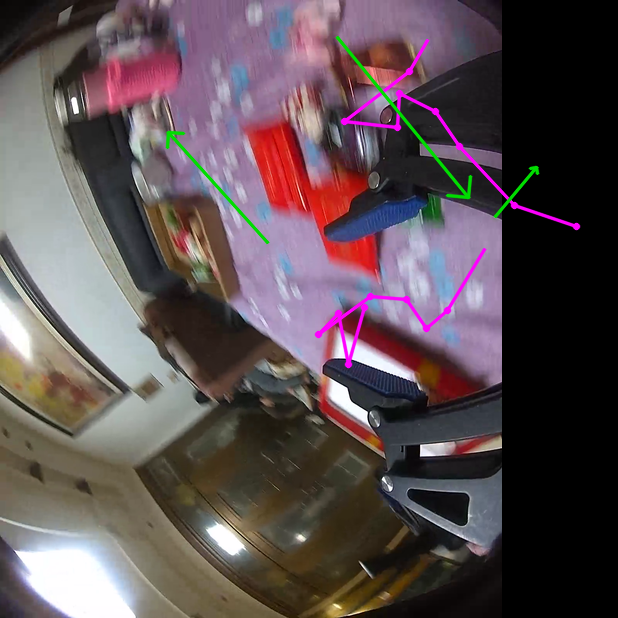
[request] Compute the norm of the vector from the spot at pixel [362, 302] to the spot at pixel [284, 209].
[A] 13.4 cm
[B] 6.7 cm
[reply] [A] 13.4 cm
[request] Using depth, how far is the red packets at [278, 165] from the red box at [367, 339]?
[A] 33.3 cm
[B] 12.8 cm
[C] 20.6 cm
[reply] [C] 20.6 cm
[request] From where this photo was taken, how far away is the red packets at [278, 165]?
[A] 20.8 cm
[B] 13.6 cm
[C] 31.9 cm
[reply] [A] 20.8 cm
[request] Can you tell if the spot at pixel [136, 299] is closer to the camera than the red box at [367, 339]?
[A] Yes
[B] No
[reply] [B] No
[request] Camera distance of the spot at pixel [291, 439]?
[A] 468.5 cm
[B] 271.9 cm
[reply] [B] 271.9 cm
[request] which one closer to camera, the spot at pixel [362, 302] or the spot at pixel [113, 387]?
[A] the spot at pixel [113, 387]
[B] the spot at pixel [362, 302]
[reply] [B] the spot at pixel [362, 302]
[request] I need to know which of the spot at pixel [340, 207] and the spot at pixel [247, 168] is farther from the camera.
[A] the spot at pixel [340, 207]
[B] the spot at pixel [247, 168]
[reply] [B] the spot at pixel [247, 168]
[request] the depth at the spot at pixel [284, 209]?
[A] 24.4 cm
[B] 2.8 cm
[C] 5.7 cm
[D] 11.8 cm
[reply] [A] 24.4 cm
